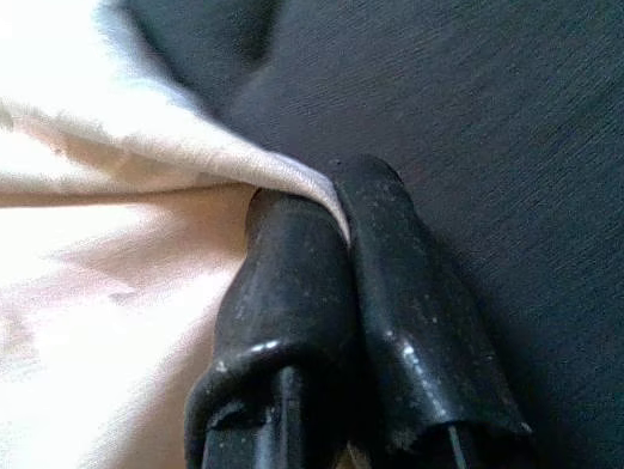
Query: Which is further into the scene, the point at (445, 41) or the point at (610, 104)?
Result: The point at (445, 41) is further.
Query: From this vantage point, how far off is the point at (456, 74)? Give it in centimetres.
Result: The camera is 13.0cm from the point at (456, 74).
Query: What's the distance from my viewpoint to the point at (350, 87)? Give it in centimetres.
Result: About 15.3cm from the camera.
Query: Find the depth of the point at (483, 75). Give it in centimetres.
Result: Its depth is about 12.5cm.
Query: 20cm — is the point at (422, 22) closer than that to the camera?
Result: Yep.
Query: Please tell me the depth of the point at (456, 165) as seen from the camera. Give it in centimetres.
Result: Roughly 12.8cm from the viewpoint.
